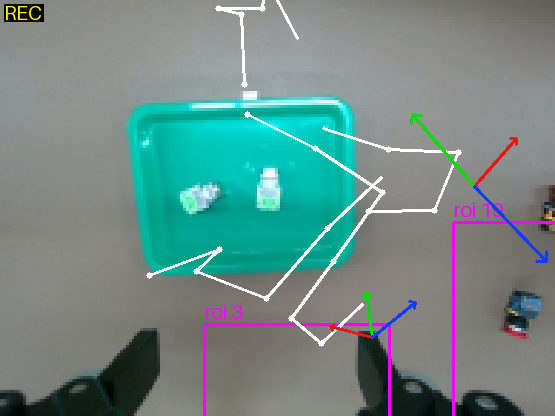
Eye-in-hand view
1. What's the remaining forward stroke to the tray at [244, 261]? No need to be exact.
15in.
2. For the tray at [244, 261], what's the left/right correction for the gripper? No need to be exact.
2in left.
